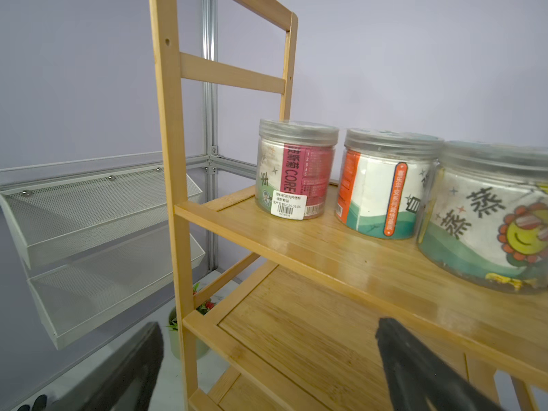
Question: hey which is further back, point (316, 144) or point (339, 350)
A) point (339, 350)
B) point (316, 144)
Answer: A) point (339, 350)

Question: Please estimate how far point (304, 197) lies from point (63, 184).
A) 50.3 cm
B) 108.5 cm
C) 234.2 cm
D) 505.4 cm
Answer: A) 50.3 cm

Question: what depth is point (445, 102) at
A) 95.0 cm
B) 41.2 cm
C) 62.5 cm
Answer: B) 41.2 cm

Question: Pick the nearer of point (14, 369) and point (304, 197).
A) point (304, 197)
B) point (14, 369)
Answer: A) point (304, 197)

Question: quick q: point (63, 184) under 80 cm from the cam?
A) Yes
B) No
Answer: A) Yes

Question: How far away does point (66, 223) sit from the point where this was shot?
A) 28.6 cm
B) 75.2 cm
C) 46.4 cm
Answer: C) 46.4 cm

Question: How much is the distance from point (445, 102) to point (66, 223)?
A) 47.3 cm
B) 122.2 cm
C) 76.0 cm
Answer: C) 76.0 cm

